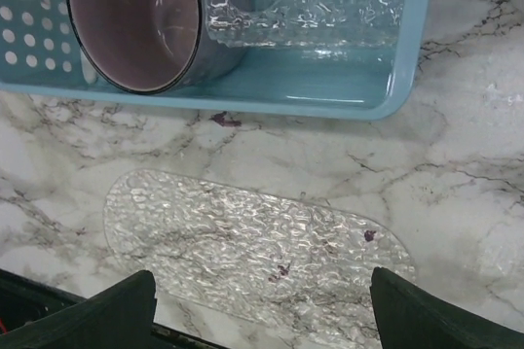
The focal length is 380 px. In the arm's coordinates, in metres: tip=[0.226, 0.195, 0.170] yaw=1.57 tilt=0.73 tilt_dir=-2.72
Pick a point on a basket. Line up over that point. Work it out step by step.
Basket: pixel (28, 45)
Spot straight below the gripper: (342, 212)
Error right in the image ≈ -0.236 m
Error up in the image ≈ 0.132 m
Image right, in the arm's axes = (cos(yaw), sin(yaw)) = (cos(1.57), sin(1.57)) = (0.001, 1.000)
Image up, in the arm's axes = (-sin(yaw), cos(yaw)) = (-1.000, 0.001)
Move = error right × image right + error up × image up = -0.236 × (0.001, 1.000) + 0.132 × (-1.000, 0.001) = (-0.132, -0.236) m
New position = tip + move = (0.226, 0.195) + (-0.132, -0.236) = (0.094, -0.041) m
Distance to move = √((-0.132)² + (-0.236)²) = 0.270 m
Lined up before the move (within 0.02 m)? 0.270 ≥ 0.02, so no
